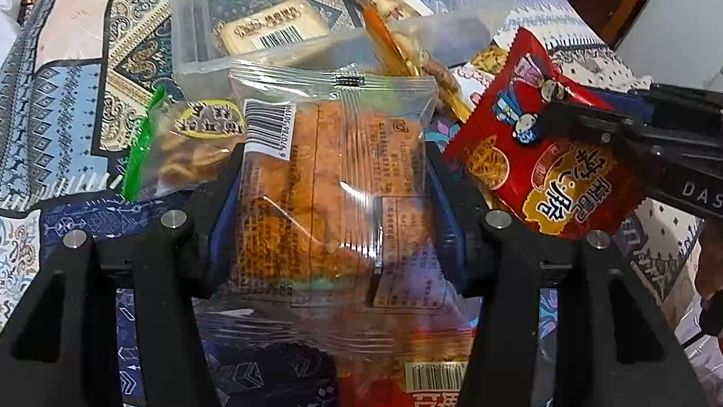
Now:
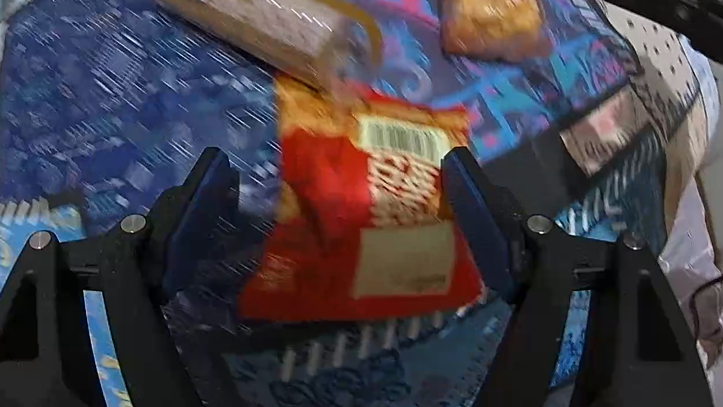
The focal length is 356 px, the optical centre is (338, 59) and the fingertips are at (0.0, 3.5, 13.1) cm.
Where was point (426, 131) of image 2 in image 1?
[455, 364]
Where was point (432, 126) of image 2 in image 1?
[460, 359]
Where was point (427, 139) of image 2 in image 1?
[454, 371]
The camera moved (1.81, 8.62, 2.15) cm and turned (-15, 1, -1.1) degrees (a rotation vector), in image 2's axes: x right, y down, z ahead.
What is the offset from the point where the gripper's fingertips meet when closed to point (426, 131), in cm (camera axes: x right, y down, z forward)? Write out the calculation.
In image 1: (455, 364)
Lens distortion: too large to triangulate
Depth by eye ≈ 13.0 cm
Right of the camera = (x - centre x) * depth / focal length = (426 - 338) * 13.0 / 356 = 3.2 cm
Down from the camera = (y - centre y) * depth / focal length = (131 - 59) * 13.0 / 356 = 2.6 cm
Offset = (right, down, depth) - fingertips = (3.2, 2.6, 13.0) - (0.0, 3.5, 13.1) = (3.2, -0.9, -0.1) cm
Between the fingers? maybe
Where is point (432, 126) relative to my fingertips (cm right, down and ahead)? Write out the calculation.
In image 1: (460, 359)
Lens distortion: too large to triangulate
Depth by eye ≈ 13.5 cm
Right of the camera = (x - centre x) * depth / focal length = (432 - 338) * 13.5 / 356 = 3.6 cm
Down from the camera = (y - centre y) * depth / focal length = (126 - 59) * 13.5 / 356 = 2.5 cm
Offset = (right, down, depth) - fingertips = (3.6, 2.5, 13.5) - (0.0, 3.5, 13.1) = (3.6, -1.0, 0.4) cm
Between the fingers? maybe
